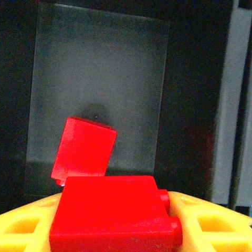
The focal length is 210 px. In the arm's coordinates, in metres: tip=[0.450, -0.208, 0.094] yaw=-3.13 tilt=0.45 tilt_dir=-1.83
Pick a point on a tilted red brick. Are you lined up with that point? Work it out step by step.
Tilted red brick: at (84, 147)
Spot straight below the gripper: (116, 204)
Gap right in the picture ≈ -0.015 m
Gap up in the picture ≈ 0.022 m
Picture right, in the arm's axes = (cos(yaw), sin(yaw)) = (cos(-3.13), sin(-3.13)) = (-1.000, -0.012)
Picture up, in the arm's axes = (-sin(yaw), cos(yaw)) = (0.012, -1.000)
Move = gap right × picture right + gap up × picture up = -0.015 × (-1.000, -0.012) + 0.022 × (0.012, -1.000) = (0.015, -0.022) m
New position = tip + move = (0.450, -0.208) + (0.015, -0.022) = (0.465, -0.230) m
Length of the move = √(0.015² + (-0.022)²) = 0.027 m
Lined up (within 0.02 m)? 0.027 ≥ 0.02, so no
